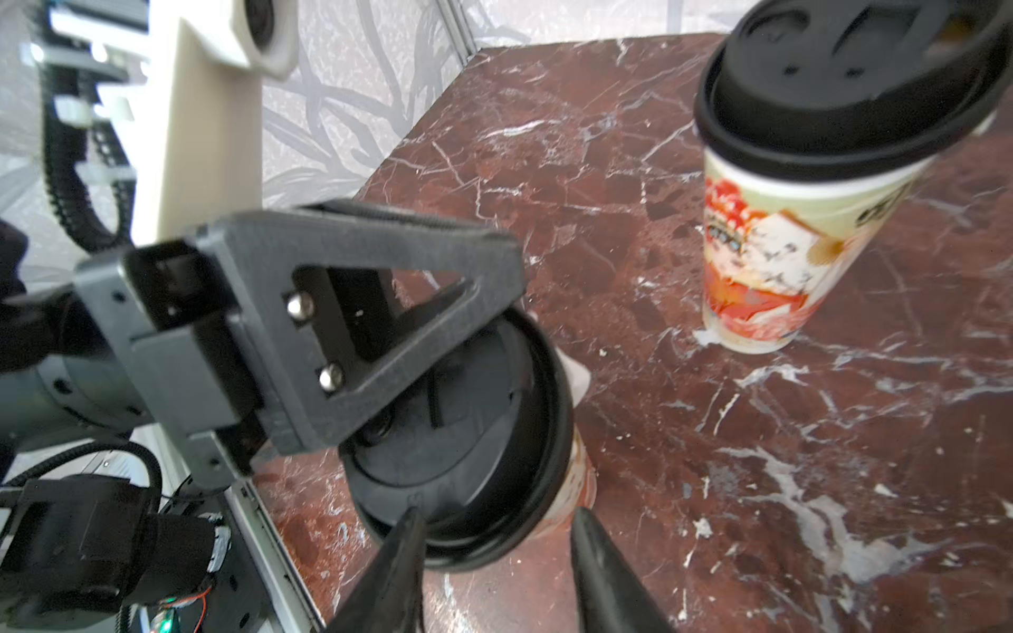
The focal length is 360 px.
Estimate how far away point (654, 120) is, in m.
0.404
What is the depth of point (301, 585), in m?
0.302
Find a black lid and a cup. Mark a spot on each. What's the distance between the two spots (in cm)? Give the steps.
Black lid: pixel (462, 453), depth ~ 10.4 cm
Cup: pixel (831, 106), depth ~ 11.2 cm
Gap across the image ~ 15.3 cm
Depth gap = 11.2 - 10.4 = 0.8 cm
Distance = sqrt(gap across the image**2 + depth gap**2) = sqrt(15.3**2 + 0.8**2) = 15.3 cm
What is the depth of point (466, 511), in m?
0.098
